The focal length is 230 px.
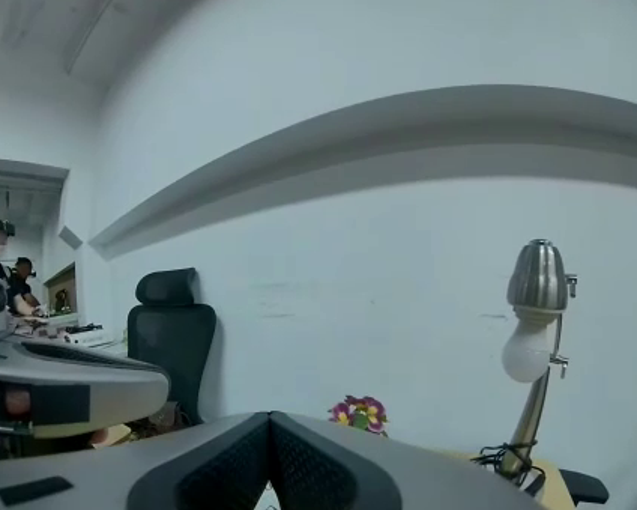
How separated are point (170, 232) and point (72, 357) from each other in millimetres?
1123

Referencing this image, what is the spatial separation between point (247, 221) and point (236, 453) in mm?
824

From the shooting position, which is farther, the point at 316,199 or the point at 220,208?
the point at 220,208

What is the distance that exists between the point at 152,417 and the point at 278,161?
43.17 inches

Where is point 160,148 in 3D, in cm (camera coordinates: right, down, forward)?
(-68.7, -52.4, 85.6)

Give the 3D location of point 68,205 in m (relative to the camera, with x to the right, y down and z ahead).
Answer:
(-1.904, -0.515, 1.140)

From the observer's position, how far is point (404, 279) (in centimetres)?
60.7

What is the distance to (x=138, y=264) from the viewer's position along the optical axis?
1131mm

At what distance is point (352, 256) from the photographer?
66.7 centimetres

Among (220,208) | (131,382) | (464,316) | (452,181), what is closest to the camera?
(131,382)

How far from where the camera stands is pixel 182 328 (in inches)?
30.58

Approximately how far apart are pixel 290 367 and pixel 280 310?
200 mm

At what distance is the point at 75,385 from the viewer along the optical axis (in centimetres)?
4.9

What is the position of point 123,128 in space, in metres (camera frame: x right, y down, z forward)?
(-1.195, -0.906, 1.091)

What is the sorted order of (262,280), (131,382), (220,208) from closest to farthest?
(131,382) → (262,280) → (220,208)

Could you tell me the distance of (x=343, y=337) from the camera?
2.115ft

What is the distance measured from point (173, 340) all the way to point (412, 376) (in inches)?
35.01

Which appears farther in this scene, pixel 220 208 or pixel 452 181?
pixel 220 208

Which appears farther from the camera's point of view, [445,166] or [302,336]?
[302,336]

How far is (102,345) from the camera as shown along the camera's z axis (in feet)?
2.712

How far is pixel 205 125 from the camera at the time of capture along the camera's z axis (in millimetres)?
740

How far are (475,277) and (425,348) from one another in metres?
0.220

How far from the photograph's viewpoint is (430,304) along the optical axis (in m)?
0.575
